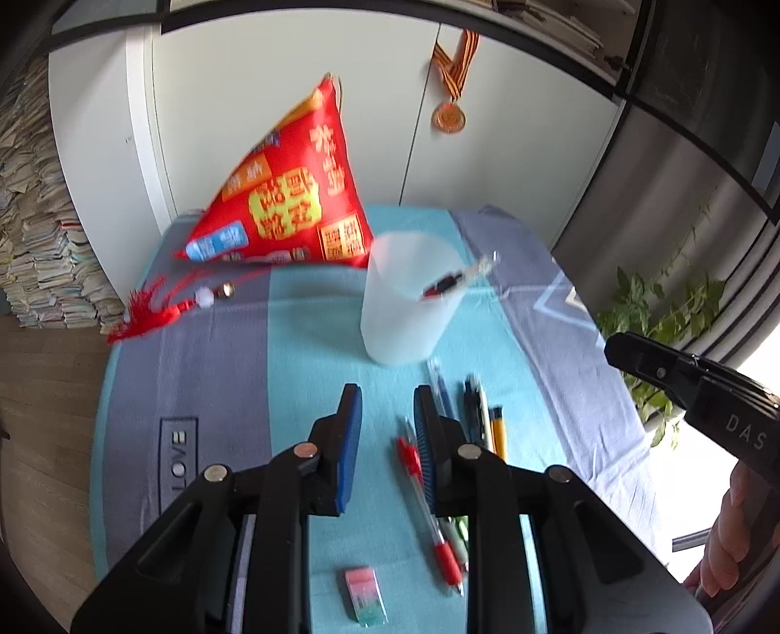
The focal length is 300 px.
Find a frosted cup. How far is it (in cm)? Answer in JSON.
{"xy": [402, 326], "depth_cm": 21.5}
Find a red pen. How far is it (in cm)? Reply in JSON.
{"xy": [407, 452], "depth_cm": 20.7}
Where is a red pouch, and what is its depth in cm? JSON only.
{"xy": [288, 206], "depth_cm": 23.3}
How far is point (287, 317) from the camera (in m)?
0.270
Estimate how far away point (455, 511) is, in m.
0.065
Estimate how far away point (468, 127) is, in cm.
51.0
